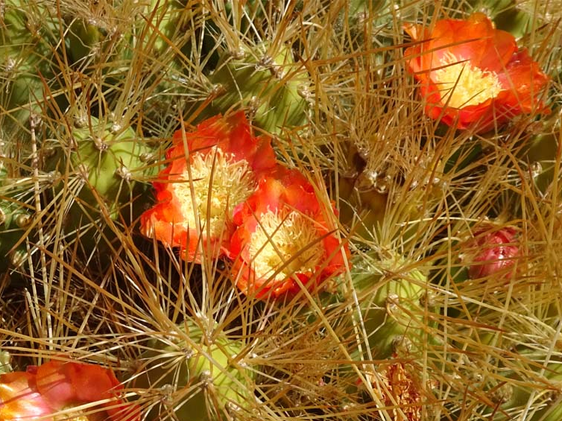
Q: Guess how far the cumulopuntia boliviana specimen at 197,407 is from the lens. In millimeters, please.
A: Estimated at 259 millimeters.
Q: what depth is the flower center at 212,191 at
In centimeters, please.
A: I'd say 29.1 centimeters.
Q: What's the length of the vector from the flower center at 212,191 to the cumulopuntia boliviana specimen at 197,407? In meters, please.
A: They're about 0.066 meters apart.
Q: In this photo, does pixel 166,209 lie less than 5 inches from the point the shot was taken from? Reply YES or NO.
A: NO.
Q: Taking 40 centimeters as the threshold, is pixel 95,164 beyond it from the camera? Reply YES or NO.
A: NO.
